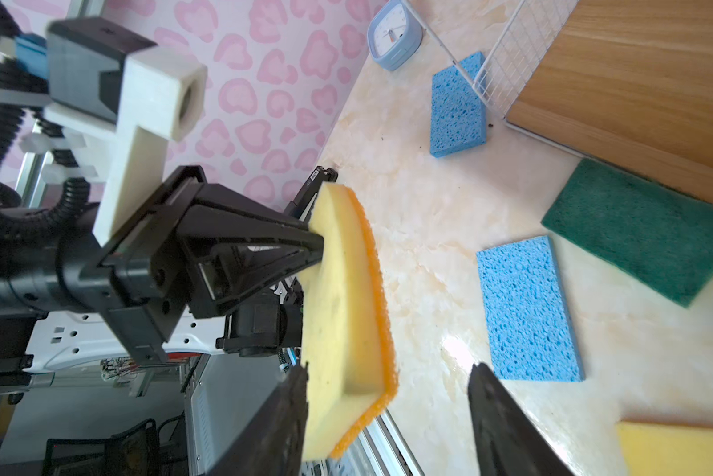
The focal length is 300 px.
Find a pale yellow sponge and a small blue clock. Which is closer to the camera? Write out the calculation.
Pale yellow sponge: at (348, 348), depth ~ 11.2 cm
Small blue clock: at (395, 33), depth ~ 50.3 cm
Comparison: 11.2 < 50.3
Closer: pale yellow sponge
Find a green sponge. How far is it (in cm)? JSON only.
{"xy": [662, 235], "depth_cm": 22.7}
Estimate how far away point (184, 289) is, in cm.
16.3
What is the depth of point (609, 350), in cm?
24.8
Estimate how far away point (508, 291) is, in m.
0.302
